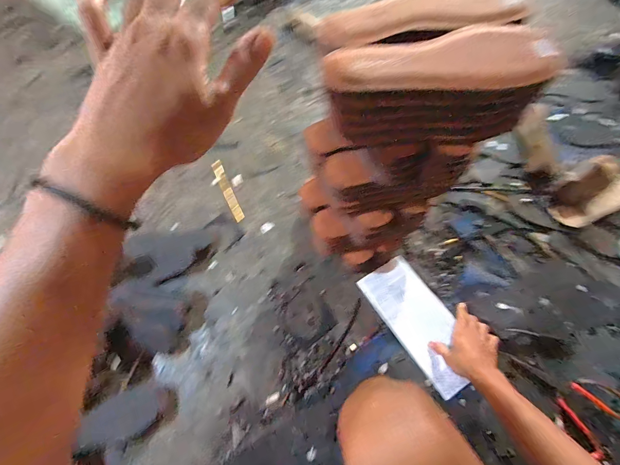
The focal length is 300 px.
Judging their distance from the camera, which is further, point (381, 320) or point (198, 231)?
point (198, 231)

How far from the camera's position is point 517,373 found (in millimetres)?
587

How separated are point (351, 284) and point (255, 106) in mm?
639

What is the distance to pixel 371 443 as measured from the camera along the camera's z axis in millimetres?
253

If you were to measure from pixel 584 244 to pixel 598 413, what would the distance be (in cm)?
35.4

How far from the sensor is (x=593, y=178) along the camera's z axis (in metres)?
0.800

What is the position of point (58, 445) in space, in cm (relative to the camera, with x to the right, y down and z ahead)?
(-14.0, 11.9, 16.8)

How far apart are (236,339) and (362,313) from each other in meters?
0.290

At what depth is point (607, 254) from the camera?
67.4 cm

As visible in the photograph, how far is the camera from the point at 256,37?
0.197 meters

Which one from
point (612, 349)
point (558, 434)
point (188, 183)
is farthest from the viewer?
point (188, 183)

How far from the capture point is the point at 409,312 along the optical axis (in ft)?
2.190

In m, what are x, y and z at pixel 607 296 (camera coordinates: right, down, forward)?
(0.633, 0.136, 0.641)

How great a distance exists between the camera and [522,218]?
29.65 inches

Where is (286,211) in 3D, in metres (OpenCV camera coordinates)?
(-0.062, -0.056, 0.787)

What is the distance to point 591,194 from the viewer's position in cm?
83.7

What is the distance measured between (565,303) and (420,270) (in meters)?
0.294

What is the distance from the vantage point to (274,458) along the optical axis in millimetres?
573

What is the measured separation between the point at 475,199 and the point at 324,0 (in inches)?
43.66

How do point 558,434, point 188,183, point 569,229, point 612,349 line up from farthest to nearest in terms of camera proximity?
point 188,183
point 569,229
point 612,349
point 558,434

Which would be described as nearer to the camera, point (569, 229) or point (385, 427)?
point (385, 427)

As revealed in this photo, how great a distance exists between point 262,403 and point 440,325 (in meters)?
0.408

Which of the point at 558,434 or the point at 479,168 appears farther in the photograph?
the point at 479,168
